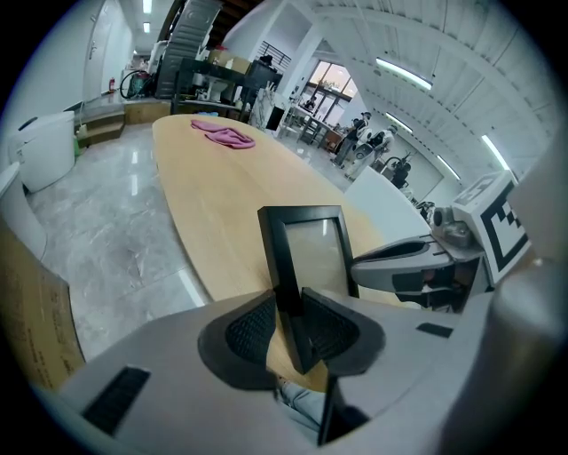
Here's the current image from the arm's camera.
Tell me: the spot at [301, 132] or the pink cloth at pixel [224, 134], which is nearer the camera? the pink cloth at pixel [224, 134]
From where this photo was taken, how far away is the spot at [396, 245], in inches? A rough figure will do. 5 inches
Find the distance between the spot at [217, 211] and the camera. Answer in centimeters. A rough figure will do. 17 centimeters
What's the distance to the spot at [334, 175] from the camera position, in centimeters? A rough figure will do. 245 centimeters
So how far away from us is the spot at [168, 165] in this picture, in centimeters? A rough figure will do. 18 centimeters
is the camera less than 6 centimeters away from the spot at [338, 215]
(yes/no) no
